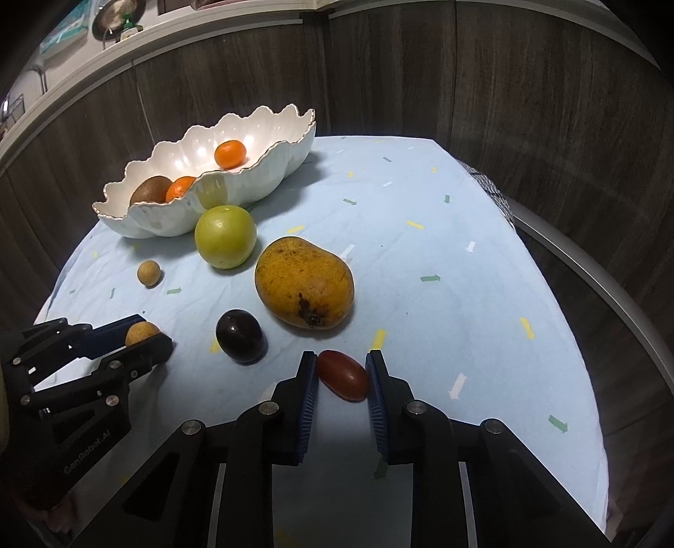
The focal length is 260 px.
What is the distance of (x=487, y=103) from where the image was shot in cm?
25.2

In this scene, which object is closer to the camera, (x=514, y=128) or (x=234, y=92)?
(x=514, y=128)

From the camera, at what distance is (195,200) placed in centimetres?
16.6

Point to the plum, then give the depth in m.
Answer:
(241, 336), 0.125 m

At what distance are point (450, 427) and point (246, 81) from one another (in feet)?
2.17

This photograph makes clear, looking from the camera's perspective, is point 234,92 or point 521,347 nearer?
point 521,347

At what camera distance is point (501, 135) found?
0.877ft

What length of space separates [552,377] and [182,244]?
30.9 centimetres

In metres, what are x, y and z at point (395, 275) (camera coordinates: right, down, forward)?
(0.036, -0.010, 0.167)

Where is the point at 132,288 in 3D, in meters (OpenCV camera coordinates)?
(-0.190, -0.002, 0.182)

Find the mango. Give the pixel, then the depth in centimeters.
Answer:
[303,282], 12.4 centimeters

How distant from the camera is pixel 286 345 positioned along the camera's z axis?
140 millimetres

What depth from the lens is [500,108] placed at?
0.795 ft

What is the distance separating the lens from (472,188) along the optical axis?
0.23 meters

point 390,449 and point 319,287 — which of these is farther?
point 319,287

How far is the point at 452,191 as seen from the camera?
23.0 centimetres

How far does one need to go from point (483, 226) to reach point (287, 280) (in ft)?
0.55

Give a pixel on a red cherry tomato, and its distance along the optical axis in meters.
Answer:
[343,374], 0.112 meters

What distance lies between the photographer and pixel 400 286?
160 millimetres

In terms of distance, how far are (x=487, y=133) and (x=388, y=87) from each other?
221 mm
